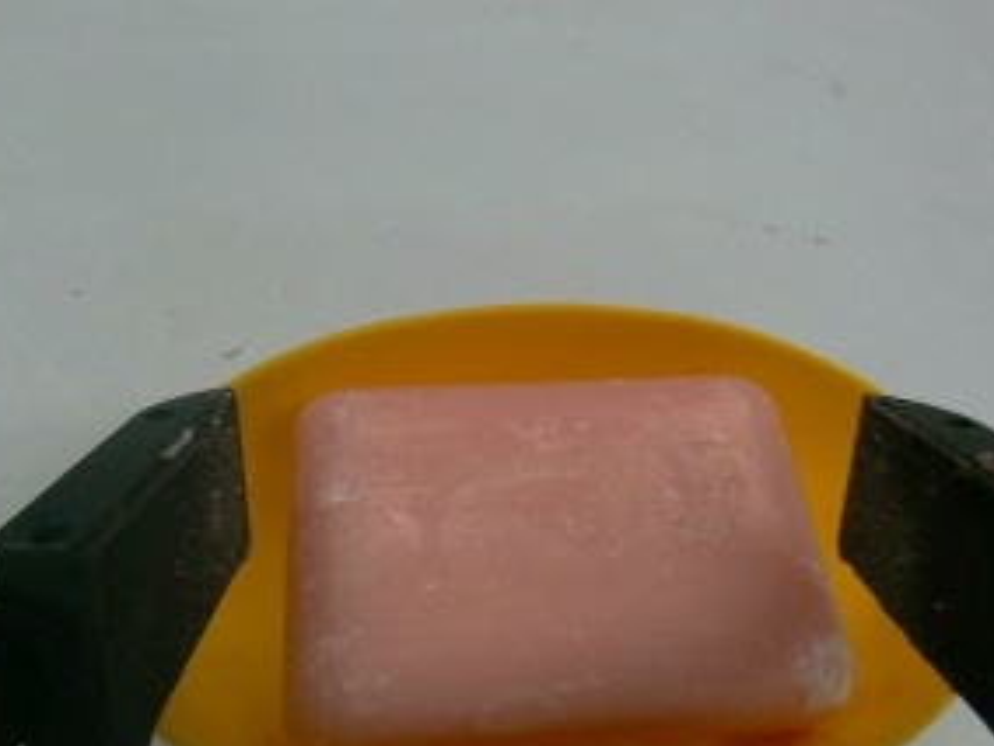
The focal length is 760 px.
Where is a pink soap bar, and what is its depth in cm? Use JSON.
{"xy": [551, 562], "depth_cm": 10.5}
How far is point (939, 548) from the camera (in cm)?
8.1
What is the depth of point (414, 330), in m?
0.13
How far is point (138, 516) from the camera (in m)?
0.07
